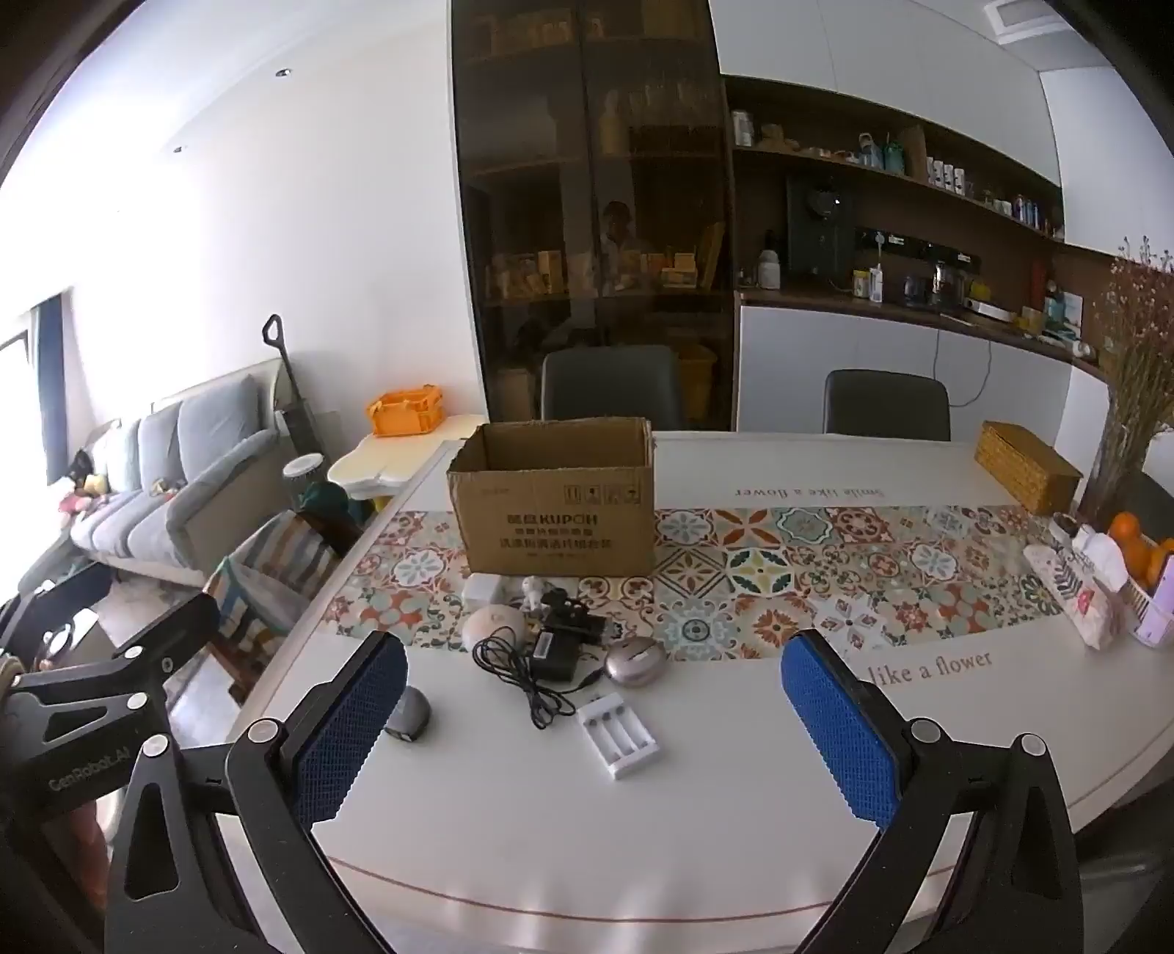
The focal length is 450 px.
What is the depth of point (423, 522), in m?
0.693
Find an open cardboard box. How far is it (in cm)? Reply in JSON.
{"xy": [558, 500], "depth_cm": 49.1}
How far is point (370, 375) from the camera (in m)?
1.845
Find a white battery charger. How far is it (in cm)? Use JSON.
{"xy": [617, 738], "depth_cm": 35.6}
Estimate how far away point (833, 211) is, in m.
1.206
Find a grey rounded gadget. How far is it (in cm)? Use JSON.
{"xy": [408, 716], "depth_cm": 35.9}
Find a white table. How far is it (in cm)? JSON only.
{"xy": [661, 845], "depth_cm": 27.2}
